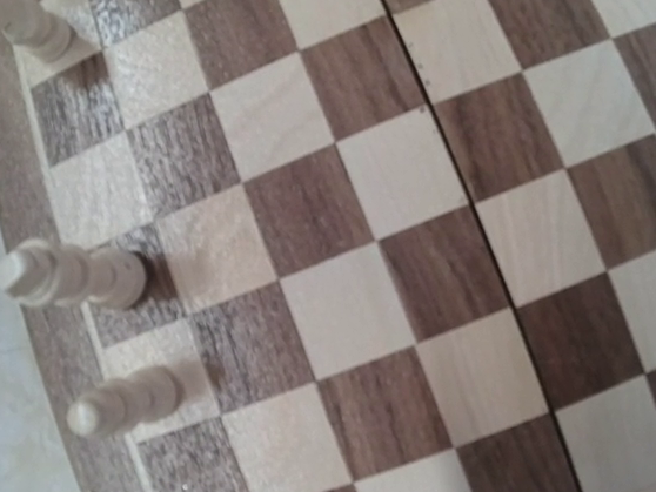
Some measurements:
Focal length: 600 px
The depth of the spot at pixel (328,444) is 6.5 inches.
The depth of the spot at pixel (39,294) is 5.1 inches.
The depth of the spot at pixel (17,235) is 7.3 inches.
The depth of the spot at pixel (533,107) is 6.4 inches.
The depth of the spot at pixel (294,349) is 6.6 inches.
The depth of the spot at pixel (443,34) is 6.6 inches.
